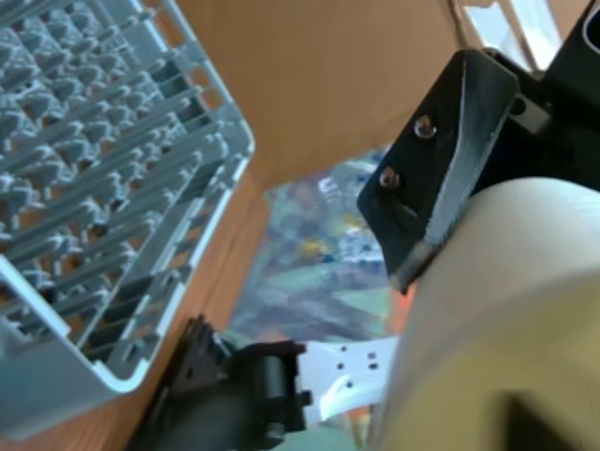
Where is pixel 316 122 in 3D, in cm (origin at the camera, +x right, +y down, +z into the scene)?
(3.2, -18.2, 95.6)

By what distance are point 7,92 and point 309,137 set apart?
0.529 m

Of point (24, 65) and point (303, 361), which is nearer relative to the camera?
point (303, 361)

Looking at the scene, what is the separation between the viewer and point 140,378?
1.392ft

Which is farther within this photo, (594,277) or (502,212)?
(502,212)

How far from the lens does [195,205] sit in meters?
0.690

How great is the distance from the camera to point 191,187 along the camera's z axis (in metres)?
0.750

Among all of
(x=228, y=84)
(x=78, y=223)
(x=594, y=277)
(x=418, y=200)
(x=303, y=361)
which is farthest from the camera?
(x=228, y=84)

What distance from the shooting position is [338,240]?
3.502 feet

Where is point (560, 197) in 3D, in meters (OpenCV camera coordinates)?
(0.053, -0.006, 0.103)

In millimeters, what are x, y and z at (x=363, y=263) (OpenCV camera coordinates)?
(130, 77, 1086)

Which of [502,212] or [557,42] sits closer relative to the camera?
[502,212]

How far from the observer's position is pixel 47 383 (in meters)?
0.400

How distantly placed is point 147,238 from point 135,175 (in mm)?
79

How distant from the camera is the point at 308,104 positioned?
943 mm

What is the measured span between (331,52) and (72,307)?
23.05 inches

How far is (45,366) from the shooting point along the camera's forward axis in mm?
391

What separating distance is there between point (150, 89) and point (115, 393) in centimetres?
46.4

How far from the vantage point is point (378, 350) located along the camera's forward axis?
0.504 m

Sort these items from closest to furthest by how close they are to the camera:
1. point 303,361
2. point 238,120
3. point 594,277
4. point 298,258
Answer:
point 594,277 < point 303,361 < point 238,120 < point 298,258

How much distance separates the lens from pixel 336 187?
1012mm

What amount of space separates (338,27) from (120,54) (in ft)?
1.130

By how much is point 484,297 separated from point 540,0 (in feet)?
2.914
